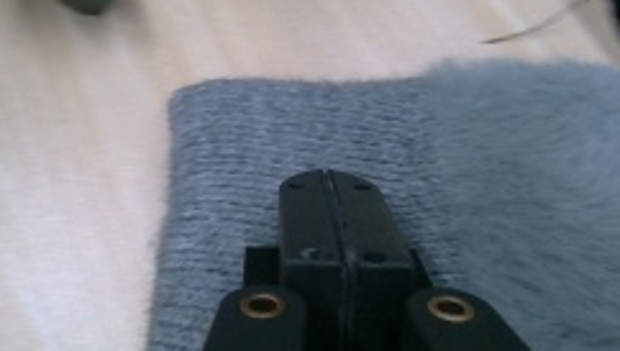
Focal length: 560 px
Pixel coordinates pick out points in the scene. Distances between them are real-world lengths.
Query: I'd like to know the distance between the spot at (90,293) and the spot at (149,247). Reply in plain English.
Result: Measured in 3D, the distance from the spot at (90,293) to the spot at (149,247) is 0.7 inches.
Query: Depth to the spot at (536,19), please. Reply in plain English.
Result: From where the picture was taken, the spot at (536,19) is about 6.5 inches away.
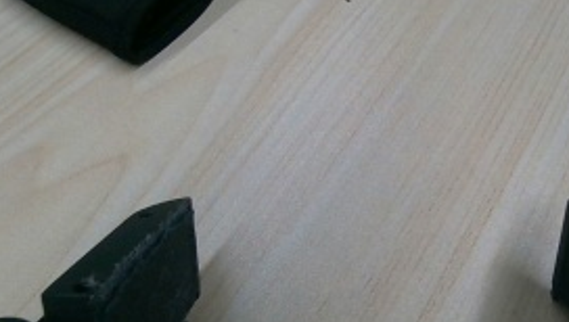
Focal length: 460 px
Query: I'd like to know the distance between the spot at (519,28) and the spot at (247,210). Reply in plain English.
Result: Measured in 3D, the distance from the spot at (519,28) to the spot at (247,210) is 4.1 inches.
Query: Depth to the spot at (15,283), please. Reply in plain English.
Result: From where the picture was taken, the spot at (15,283) is about 4.4 inches away.
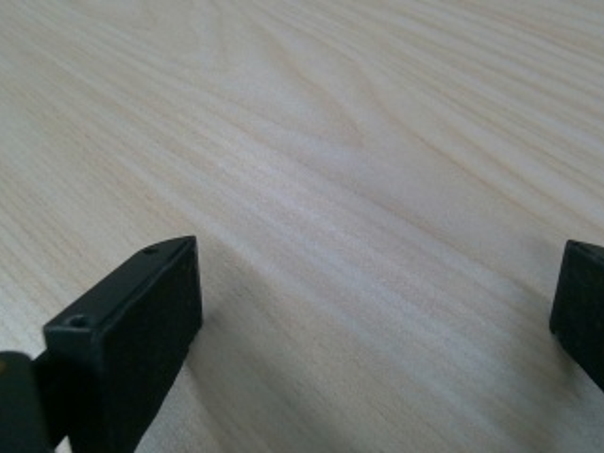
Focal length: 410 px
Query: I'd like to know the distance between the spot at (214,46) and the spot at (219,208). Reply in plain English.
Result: Measured in 3D, the distance from the spot at (214,46) to the spot at (219,208) is 2.7 inches.
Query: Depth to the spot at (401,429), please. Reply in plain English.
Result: From where the picture was taken, the spot at (401,429) is about 3.5 inches away.
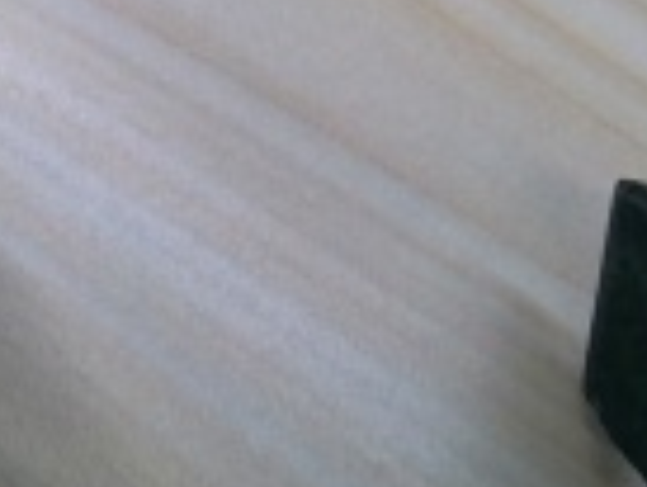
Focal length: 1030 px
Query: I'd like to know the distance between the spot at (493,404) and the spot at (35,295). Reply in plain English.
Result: Measured in 3D, the distance from the spot at (493,404) to the spot at (35,295) is 1.9 inches.
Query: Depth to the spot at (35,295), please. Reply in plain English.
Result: From where the picture was taken, the spot at (35,295) is about 4.3 inches away.
